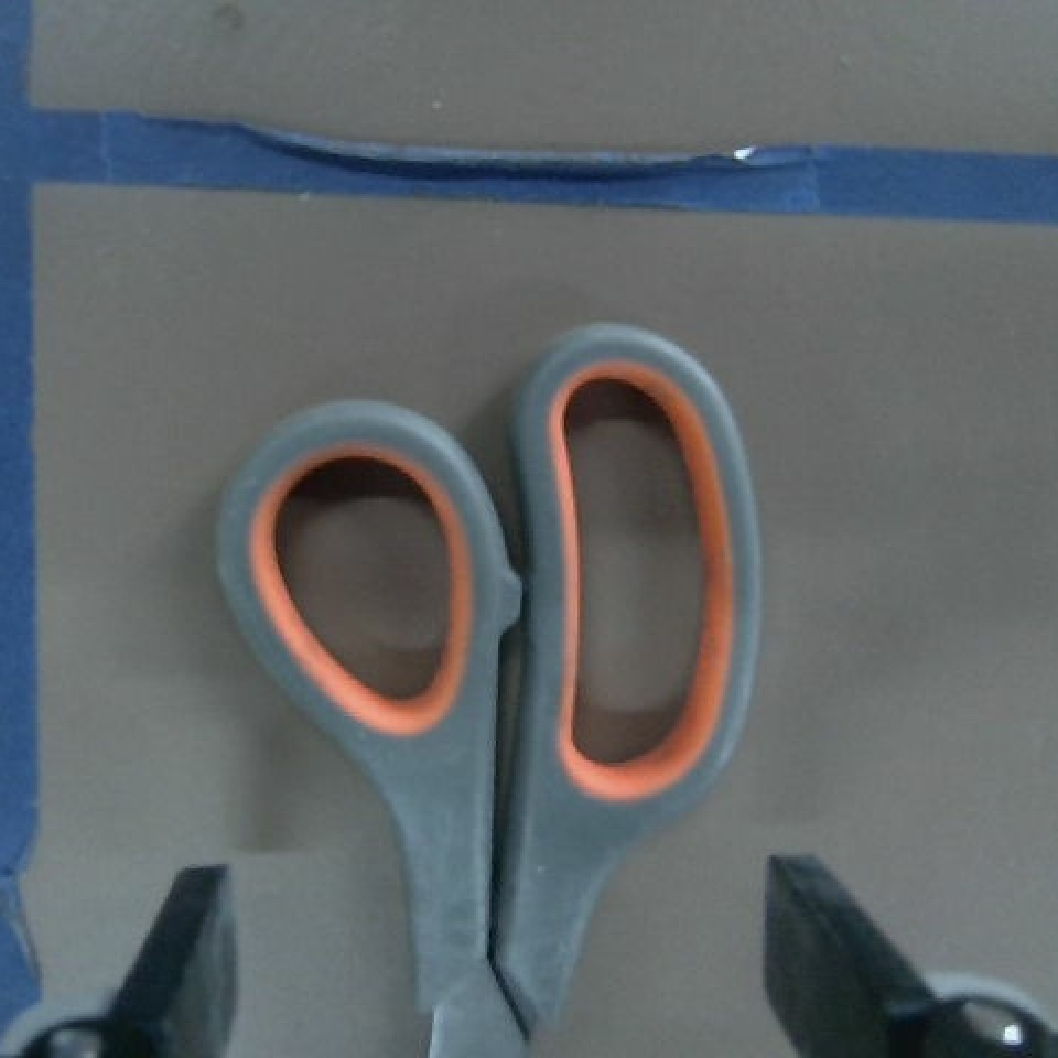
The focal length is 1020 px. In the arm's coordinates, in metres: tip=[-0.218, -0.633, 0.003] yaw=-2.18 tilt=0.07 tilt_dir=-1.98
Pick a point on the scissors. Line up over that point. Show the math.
Scissors: pixel (505, 893)
Going straight down, the gripper lands at: (495, 901)
Gap right in the image ≈ 0.001 m
Gap up in the image ≈ 0.004 m
Image right, in the arm's axes = (cos(yaw), sin(yaw)) = (cos(-2.18), sin(-2.18)) = (-0.572, -0.820)
Image up, in the arm's axes = (-sin(yaw), cos(yaw)) = (0.820, -0.572)
Move = gap right × image right + gap up × image up = 0.001 × (-0.572, -0.820) + 0.004 × (0.820, -0.572) = (0.003, -0.003) m
New position = tip + move = (-0.218, -0.633) + (0.003, -0.003) = (-0.215, -0.636) m
Distance to move = √(0.003² + (-0.003)²) = 0.004 m
Lined up before moving (within 0.02 m)? 0.004 < 0.02, so yes
